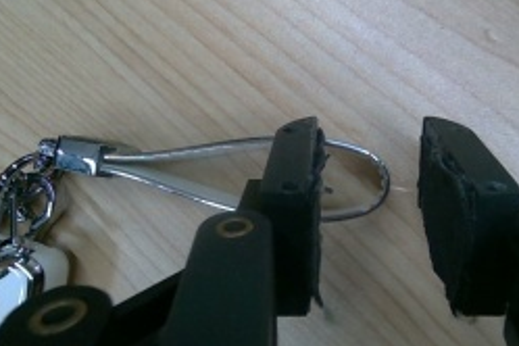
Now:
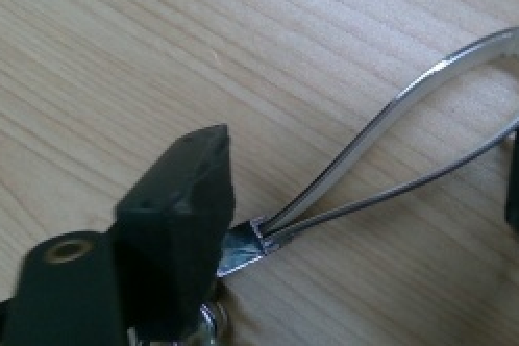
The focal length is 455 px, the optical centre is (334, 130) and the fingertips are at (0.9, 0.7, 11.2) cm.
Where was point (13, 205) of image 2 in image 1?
out of view
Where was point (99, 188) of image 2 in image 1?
out of view
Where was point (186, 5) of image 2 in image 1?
out of view
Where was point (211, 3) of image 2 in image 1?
out of view
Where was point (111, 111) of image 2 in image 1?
[7, 66]
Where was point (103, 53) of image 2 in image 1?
[8, 12]
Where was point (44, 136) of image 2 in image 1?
out of view
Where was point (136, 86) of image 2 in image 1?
[32, 47]
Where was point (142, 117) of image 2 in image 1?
[33, 76]
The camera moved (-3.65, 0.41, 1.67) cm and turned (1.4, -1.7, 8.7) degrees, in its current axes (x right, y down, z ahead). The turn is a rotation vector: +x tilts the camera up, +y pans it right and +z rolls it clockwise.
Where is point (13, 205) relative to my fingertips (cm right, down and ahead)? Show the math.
Same point in image 1: out of view, so can't triangulate
Depth by eye ~ 12.8 cm
Right of the camera = (x - centre x) * depth / focal length = (13 - 334) * 12.8 / 455 = -9.0 cm
Down from the camera = (y - centre y) * depth / focal length = (205 - 130) * 12.8 / 455 = 2.1 cm
Offset = (right, down, depth) - fingertips = (-9.0, 2.1, 12.8) - (0.9, 0.7, 11.2) = (-9.9, 1.4, 1.6) cm
If I closed now, would that point be between the fingertips? no
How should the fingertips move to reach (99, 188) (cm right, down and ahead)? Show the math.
Same point in image 1: out of view, so can't triangulate
Depth by eye ~ 12.4 cm
Right of the camera = (x - centre x) * depth / focal length = (99 - 334) * 12.4 / 455 = -6.4 cm
Down from the camera = (y - centre y) * depth / focal length = (188 - 130) * 12.4 / 455 = 1.6 cm
Offset = (right, down, depth) - fingertips = (-6.4, 1.6, 12.4) - (0.9, 0.7, 11.2) = (-7.3, 0.9, 1.2) cm
If I closed now, would that point be between the fingertips? no
